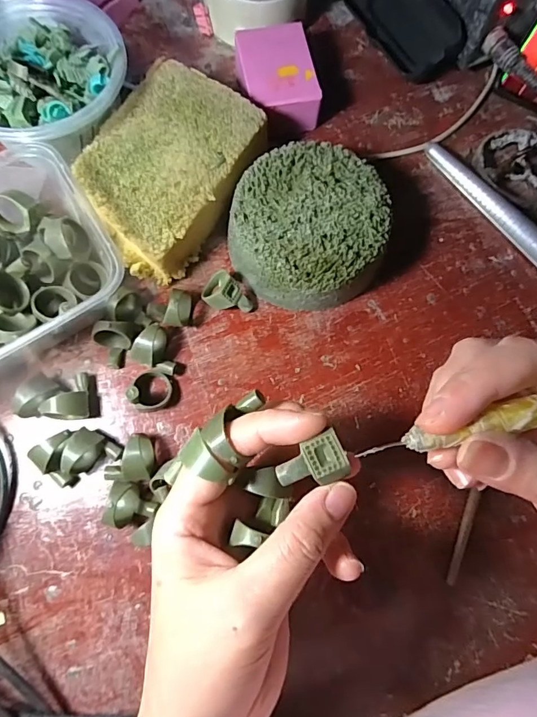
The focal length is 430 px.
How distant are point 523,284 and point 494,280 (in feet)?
0.070

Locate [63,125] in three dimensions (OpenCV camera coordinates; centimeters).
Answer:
(-12.8, -14.6, 25.8)

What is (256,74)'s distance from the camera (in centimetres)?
29.8

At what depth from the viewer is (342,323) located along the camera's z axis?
0.297 meters

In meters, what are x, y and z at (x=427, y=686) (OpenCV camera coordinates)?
(0.090, 0.183, 0.257)

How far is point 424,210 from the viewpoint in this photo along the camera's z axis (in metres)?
0.315

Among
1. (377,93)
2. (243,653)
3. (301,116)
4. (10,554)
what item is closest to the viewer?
(243,653)

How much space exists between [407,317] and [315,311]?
64 mm

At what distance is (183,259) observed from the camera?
0.954 ft

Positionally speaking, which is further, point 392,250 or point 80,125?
point 392,250

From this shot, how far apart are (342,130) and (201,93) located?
0.116m

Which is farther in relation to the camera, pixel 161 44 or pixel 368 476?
pixel 161 44

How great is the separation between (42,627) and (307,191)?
0.298 metres

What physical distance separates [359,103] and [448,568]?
339 millimetres

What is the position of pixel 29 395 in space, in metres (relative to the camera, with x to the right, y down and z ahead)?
(-0.141, 0.021, 0.257)

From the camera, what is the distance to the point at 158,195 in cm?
26.7

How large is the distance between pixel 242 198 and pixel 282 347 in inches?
3.96

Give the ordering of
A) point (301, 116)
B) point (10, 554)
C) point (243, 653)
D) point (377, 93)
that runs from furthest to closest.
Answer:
point (377, 93), point (301, 116), point (10, 554), point (243, 653)

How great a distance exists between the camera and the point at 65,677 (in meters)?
0.250

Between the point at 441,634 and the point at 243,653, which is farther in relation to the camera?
the point at 441,634

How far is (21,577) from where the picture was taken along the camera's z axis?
258 millimetres

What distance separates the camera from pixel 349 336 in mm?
295

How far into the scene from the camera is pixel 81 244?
0.267 meters
